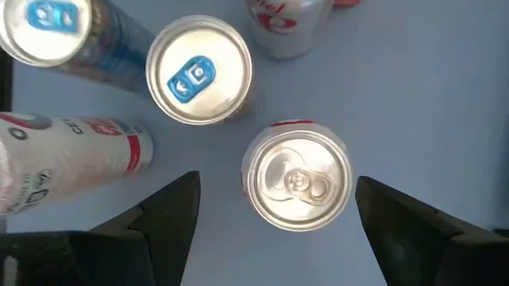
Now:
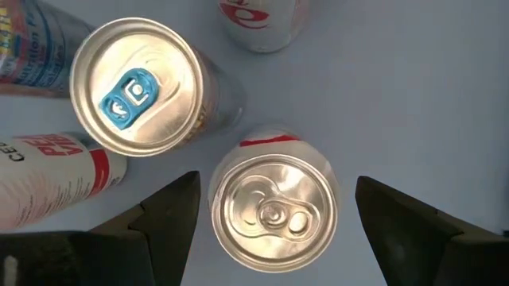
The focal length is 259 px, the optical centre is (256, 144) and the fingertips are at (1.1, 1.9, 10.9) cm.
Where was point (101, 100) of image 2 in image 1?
[169, 79]
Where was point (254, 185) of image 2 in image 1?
[283, 156]
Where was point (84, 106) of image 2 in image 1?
[153, 83]
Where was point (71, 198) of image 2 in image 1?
[112, 173]
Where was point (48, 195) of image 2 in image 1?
[96, 167]
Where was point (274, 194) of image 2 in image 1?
[300, 164]
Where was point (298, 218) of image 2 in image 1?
[319, 186]
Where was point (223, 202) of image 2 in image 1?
[256, 169]
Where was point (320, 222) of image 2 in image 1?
[336, 190]
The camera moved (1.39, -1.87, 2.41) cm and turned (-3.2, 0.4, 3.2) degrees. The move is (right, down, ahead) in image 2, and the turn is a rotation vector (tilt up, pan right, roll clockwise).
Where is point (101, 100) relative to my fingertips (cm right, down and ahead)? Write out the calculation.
In image 1: (169, 79)
Lens distortion: small
With the camera's turn undone = (169, 79) rotated by (3.2, -0.4, -3.2) degrees = (162, 68)
Shift in x = 162 - 101 = 61 px
Pixels from centre = 162 - 256 = -94 px
Depth = (focal length * move right - pixels from centre * move ahead) / shift = (259 * 1.39 - (-94) * 2.41) / 61 = (360.01 - (-226.54)) / 61 = 586.55 / 61 = 9.6 cm
Right of the camera = (x - centre x) * depth / focal length = (101 - 256) * 9.6 / 259 = -5.7 cm
Down from the camera = (y - centre y) * depth / focal length = (100 - 144) * 9.6 / 259 = -1.6 cm
Offset = (right, down, depth) - fingertips = (-5.7, -1.6, 9.6) - (1.1, 1.9, 10.9) = (-6.8, -3.5, -1.3) cm
Between the fingers? no
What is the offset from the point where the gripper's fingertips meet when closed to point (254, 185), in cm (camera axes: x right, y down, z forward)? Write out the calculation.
In image 1: (283, 156)
Lens distortion: small
With the camera's turn undone = (283, 156) rotated by (3.2, -0.4, -3.2) degrees = (281, 140)
Shift in y = 140 - 185 = -45 px
Pixels from centre = 140 - 144 = -4 px
Depth = (focal length * move down - pixels from centre * move ahead) / shift = (259 * (-1.87) - (-4) * 2.41) / (-45) = (-484.33 - (-9.64)) / (-45) = -474.69 / (-45) = 10.5 cm
Right of the camera = (x - centre x) * depth / focal length = (254 - 256) * 10.5 / 259 = -0.1 cm
Down from the camera = (y - centre y) * depth / focal length = (185 - 144) * 10.5 / 259 = 1.7 cm
Offset = (right, down, depth) - fingertips = (-0.1, 1.7, 10.5) - (1.1, 1.9, 10.9) = (-1.2, -0.2, -0.4) cm
Between the fingers? yes
